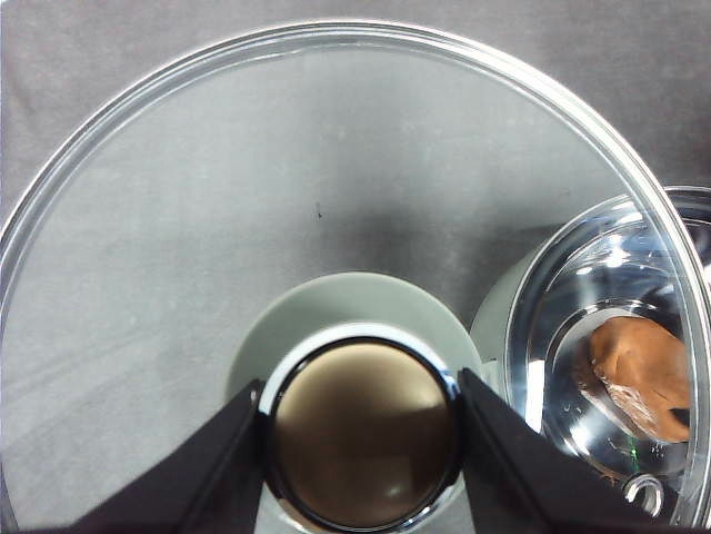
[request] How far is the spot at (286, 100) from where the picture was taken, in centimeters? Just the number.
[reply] 52.1
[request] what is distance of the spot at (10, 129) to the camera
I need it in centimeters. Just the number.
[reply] 51.8
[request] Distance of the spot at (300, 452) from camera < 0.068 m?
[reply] nope
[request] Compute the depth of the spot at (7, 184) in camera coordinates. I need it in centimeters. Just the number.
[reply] 49.8
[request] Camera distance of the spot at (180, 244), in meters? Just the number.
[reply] 0.474
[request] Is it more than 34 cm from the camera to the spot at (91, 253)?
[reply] yep
